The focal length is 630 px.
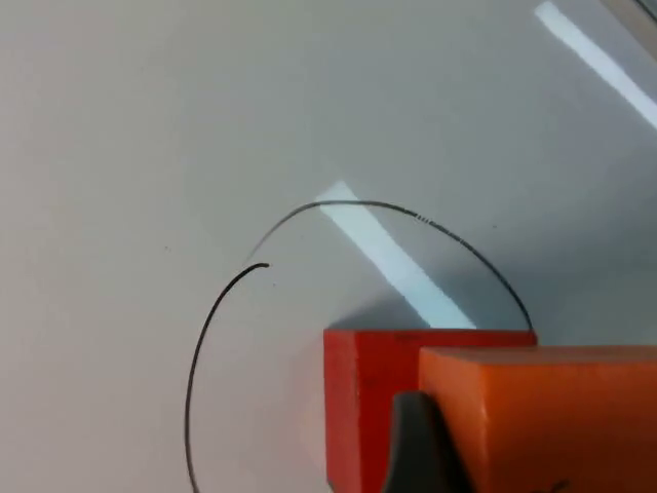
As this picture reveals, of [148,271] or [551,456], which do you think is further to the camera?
[148,271]

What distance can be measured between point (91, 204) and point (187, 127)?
4.1 cm

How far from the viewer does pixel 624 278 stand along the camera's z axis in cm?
24.0

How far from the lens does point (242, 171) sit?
0.719 ft

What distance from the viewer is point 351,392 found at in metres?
0.169

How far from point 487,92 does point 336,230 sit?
80 mm

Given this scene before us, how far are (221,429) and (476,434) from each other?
131mm

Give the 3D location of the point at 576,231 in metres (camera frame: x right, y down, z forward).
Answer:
(0.092, -0.010, 0.239)

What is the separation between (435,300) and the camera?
0.224 meters

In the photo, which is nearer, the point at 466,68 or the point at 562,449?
the point at 562,449

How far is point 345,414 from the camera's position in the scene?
0.177m

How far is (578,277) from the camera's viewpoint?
0.775 feet

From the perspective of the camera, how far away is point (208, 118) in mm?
220

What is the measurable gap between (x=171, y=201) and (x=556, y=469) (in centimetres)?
15.9

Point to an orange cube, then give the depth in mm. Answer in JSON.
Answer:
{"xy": [534, 416], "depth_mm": 91}

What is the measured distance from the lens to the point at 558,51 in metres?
0.248

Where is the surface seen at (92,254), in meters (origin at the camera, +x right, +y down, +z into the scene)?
(-0.078, -0.001, 0.207)

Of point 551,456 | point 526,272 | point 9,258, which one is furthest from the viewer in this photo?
point 526,272
